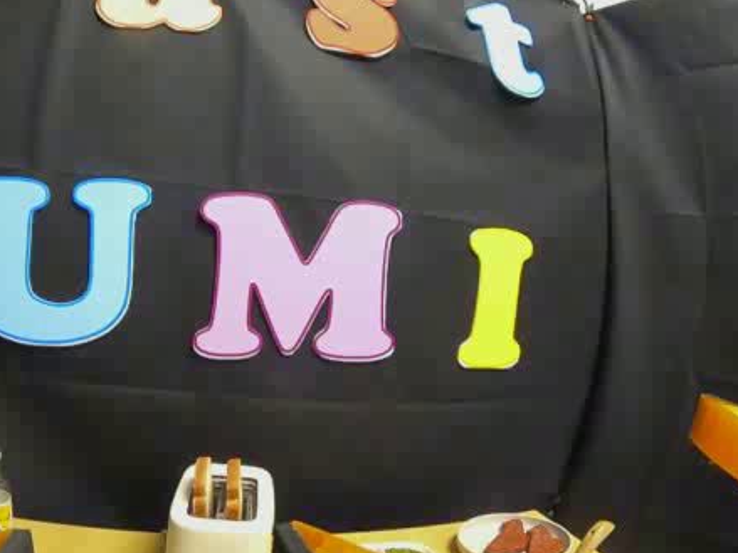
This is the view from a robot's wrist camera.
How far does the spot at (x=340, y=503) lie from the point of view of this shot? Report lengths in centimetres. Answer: ~90.8 centimeters.
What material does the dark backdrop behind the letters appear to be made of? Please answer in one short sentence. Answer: The backdrop appears to be made of black fabric.
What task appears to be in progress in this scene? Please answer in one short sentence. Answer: The robot or gripper appears to be engaged in a breakfast preparation task, although no object is visibly being held.
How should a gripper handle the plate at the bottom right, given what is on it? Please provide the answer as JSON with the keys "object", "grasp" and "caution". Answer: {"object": "plate holding reddish-brown pieces", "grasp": "grip the rim gently and keep the plate level", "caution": "avoid tilting it, as the pieces on it could slide off"}
